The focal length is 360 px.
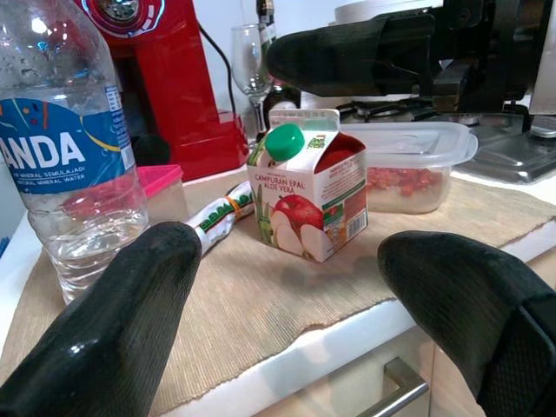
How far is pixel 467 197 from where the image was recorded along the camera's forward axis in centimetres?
33.9

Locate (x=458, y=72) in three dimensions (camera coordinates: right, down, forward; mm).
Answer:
(70, -55, 141)

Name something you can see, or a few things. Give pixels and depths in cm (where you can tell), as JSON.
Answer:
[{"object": "clear tub", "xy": [408, 165]}, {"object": "beige mat", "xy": [260, 286], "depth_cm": 24.7}, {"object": "carton", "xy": [308, 195], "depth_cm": 24.5}]

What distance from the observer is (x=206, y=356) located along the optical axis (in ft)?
0.643

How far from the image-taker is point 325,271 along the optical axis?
253mm

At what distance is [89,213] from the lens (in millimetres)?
186

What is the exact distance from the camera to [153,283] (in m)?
0.068

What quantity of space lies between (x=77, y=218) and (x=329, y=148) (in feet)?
0.521

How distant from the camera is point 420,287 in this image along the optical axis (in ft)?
0.285

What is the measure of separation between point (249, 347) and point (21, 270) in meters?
0.236

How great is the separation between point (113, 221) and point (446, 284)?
0.578 ft

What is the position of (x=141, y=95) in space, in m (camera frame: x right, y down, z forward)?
(-0.185, -0.152, 0.468)

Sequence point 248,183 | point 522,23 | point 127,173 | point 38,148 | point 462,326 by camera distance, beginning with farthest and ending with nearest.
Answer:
point 248,183 > point 127,173 > point 38,148 > point 522,23 > point 462,326

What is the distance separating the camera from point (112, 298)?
0.200 feet

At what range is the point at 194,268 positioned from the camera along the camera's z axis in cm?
9.7

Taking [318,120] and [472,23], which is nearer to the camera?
[472,23]

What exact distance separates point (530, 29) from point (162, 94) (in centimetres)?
41.4

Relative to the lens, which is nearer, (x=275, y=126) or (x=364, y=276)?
(x=364, y=276)
